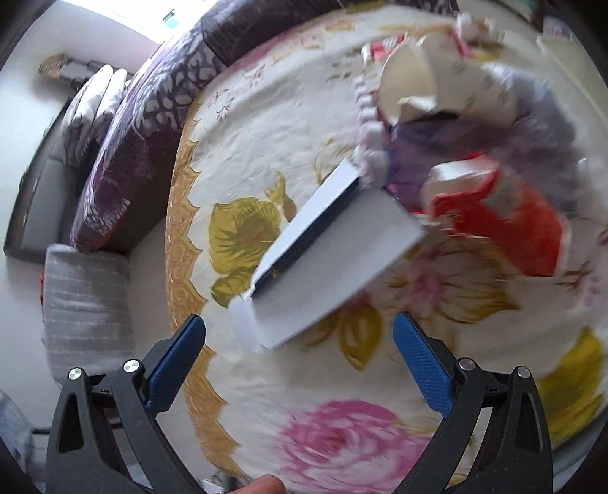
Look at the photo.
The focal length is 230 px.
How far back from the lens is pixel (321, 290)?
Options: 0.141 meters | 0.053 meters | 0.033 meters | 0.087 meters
0.141 meters
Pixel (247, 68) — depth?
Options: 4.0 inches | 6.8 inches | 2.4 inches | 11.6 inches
11.6 inches
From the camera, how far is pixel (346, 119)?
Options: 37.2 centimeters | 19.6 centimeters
19.6 centimeters
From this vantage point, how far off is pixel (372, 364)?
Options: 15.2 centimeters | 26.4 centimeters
15.2 centimeters
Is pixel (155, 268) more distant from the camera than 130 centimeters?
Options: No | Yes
No
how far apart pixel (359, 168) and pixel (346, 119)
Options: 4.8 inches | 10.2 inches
4.8 inches
